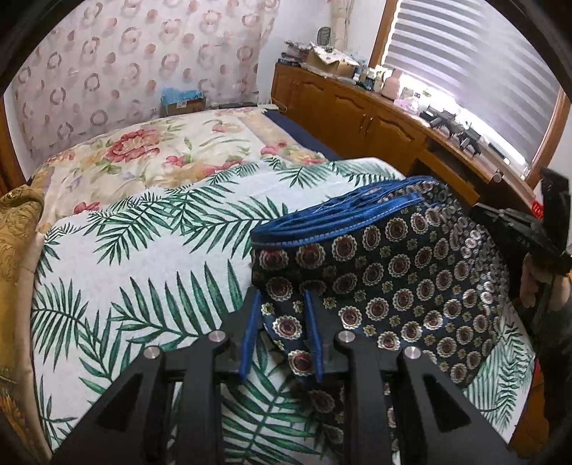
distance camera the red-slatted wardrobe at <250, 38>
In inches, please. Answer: I can't see the red-slatted wardrobe here.
Find a palm-leaf sheet and give the pixel. Answer: <143, 272>
